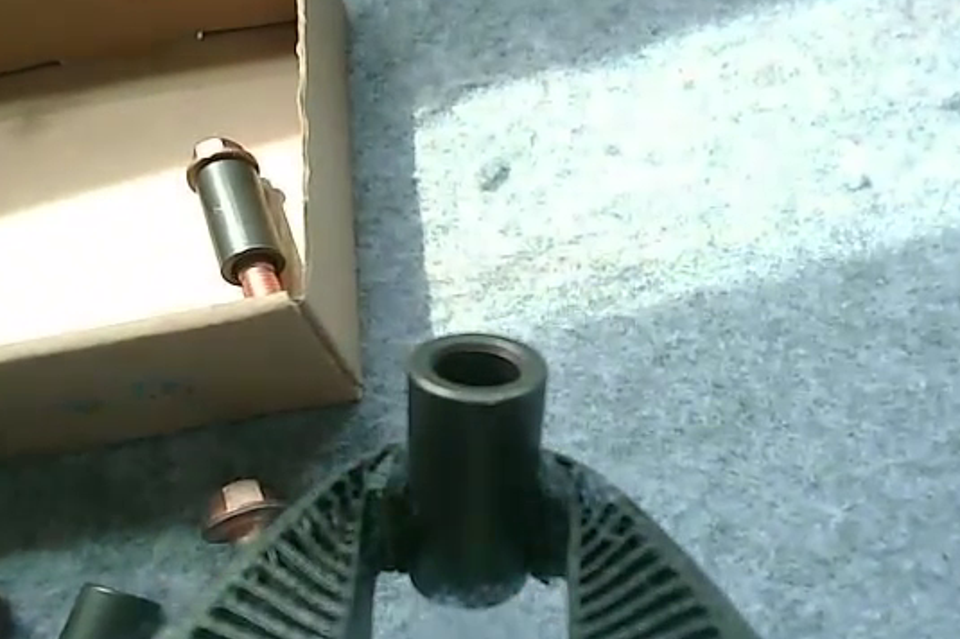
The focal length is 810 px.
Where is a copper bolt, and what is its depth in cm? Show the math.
Pixel: (241, 507)
Opposite edges: (209, 541), (264, 486)
Size in pixels = √((264 - 209)² + (541 - 486)²) = 78 px
Actual size ≈ 1.8 cm
Distance = focal length · actual size / size in pixels = 810 · 1.8 / 78 = 18.7 cm
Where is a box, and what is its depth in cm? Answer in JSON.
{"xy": [106, 35], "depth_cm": 28.0}
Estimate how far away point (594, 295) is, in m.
0.22
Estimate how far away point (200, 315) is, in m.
0.17
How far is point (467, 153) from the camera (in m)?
0.25
